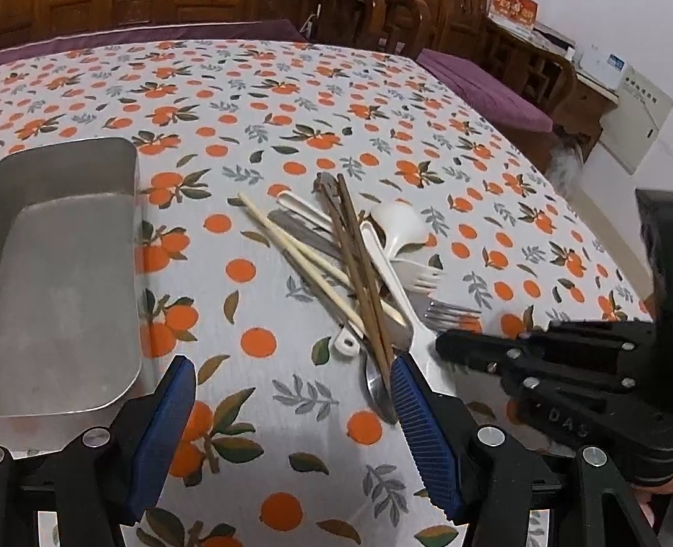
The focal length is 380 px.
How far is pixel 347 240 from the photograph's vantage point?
280 millimetres

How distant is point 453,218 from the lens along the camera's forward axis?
0.358m

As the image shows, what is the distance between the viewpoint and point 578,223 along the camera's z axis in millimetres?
443

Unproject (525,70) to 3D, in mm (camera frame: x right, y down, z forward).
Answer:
(753, -764, 1185)

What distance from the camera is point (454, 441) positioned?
0.075m

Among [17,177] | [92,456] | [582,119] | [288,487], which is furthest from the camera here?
[582,119]

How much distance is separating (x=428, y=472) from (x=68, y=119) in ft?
1.519

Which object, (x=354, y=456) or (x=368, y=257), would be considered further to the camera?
(x=368, y=257)

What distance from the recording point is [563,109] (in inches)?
48.69

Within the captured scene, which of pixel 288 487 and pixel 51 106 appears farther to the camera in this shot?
pixel 51 106

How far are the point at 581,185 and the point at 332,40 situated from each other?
1.430 m

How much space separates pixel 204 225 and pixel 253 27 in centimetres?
104.7

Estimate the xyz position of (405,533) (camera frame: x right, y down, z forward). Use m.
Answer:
(0.041, 0.139, 0.169)

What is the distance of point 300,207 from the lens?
12.25 inches

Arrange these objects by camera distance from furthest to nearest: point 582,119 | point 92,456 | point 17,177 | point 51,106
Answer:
1. point 582,119
2. point 51,106
3. point 17,177
4. point 92,456

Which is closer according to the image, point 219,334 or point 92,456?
point 92,456

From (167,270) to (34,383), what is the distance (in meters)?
0.117

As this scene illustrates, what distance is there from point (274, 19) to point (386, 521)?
137.1cm

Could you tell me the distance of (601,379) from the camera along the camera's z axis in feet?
0.440

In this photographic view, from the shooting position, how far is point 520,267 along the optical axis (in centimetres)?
33.9

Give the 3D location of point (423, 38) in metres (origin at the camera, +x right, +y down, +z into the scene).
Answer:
(0.224, -0.559, 0.777)

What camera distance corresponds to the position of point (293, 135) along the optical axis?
0.388 meters
